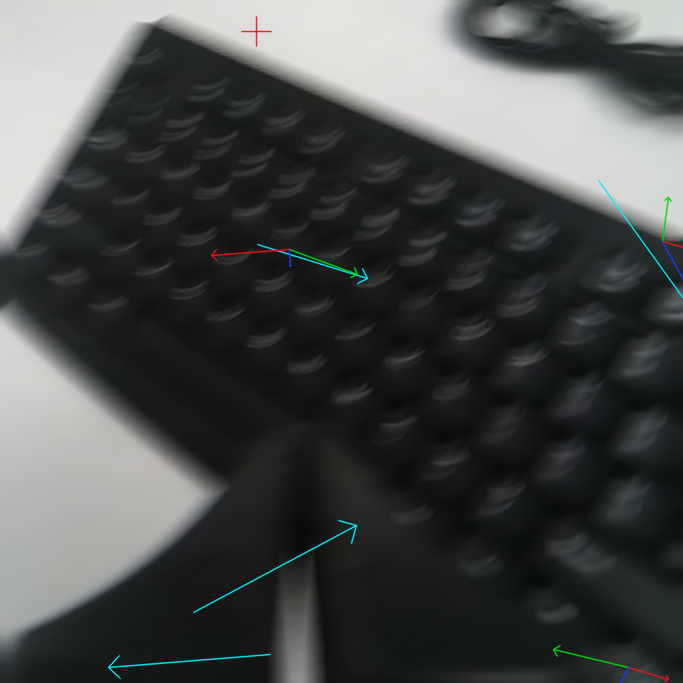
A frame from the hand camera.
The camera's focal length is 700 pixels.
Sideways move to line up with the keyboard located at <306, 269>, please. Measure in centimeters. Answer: The left-right offset of the keyboard located at <306, 269> with respect to the end effector is 0.6 cm right.
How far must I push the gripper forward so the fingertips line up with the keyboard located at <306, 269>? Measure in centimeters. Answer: Moving straight along its axis, the tool tip reaches the level of the keyboard located at <306, 269> after 14.6 cm.
